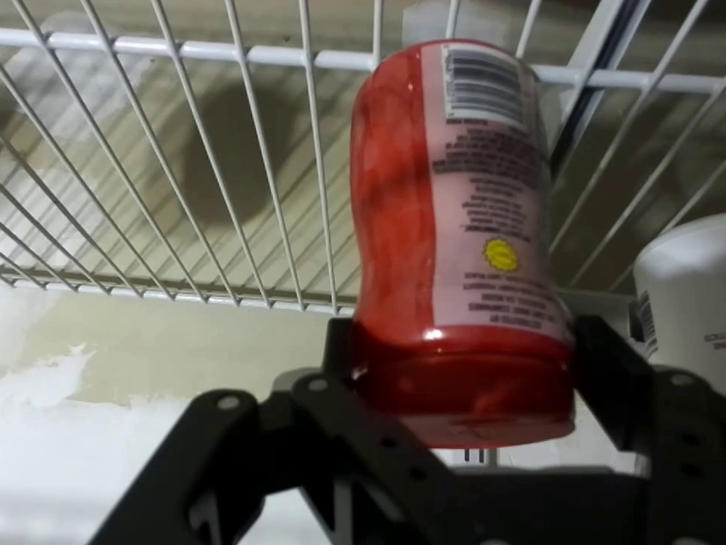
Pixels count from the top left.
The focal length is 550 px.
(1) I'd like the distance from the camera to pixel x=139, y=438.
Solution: About 40.9 centimeters
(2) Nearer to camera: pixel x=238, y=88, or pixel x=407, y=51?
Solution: Pixel x=407, y=51
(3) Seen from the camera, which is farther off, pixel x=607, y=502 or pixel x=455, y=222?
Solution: Pixel x=455, y=222
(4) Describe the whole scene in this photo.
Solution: A black gripper is at a red container with a pale printed label, in front of a white wire rack. A white container is partly visible at the right edge. Behind them is a pale wall with uneven, patchy paint, and part of a power outlet can be seen low in the view.
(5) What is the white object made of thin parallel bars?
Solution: A wire rack or shelf
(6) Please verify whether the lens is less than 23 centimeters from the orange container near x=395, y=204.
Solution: Yes
